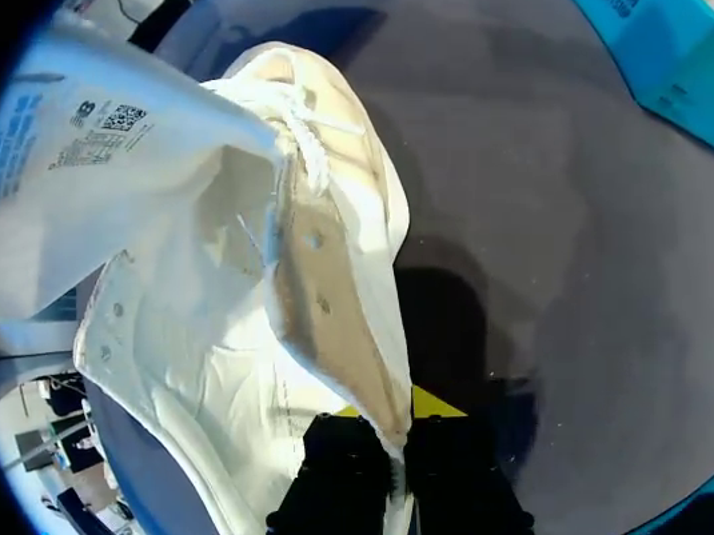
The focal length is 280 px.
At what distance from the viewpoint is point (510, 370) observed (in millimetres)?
129

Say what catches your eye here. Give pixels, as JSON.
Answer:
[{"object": "teal box", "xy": [677, 48]}]

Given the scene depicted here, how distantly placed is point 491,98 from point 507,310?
0.457ft

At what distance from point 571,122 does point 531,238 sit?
0.328ft

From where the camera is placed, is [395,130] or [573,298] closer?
[573,298]

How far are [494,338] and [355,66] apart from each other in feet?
0.686

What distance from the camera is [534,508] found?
10.9 cm

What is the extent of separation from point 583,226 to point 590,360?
3.26 inches

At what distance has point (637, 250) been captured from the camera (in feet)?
0.375

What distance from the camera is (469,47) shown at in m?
0.156

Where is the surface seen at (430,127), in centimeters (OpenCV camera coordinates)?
(4.2, -8.7, 15.4)

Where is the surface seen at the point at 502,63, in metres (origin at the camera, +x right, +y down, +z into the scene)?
(0.100, -0.157, 0.148)

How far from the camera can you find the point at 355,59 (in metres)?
0.173

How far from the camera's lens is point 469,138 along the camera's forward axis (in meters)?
0.148

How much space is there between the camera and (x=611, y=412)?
106mm

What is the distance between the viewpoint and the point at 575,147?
131 millimetres
